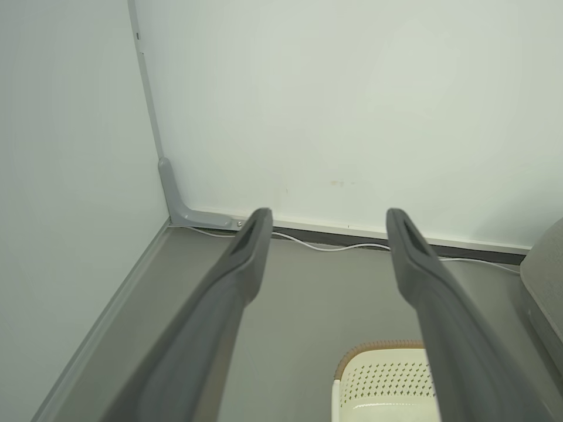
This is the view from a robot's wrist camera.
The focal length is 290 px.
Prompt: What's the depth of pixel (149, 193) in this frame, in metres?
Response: 0.62 m

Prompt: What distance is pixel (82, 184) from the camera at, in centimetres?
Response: 44 cm

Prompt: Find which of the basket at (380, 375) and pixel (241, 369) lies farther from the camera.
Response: pixel (241, 369)

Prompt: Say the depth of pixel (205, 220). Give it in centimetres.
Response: 73 cm

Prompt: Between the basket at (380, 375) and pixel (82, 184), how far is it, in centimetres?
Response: 54 cm

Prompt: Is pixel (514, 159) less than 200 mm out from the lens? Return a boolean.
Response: false

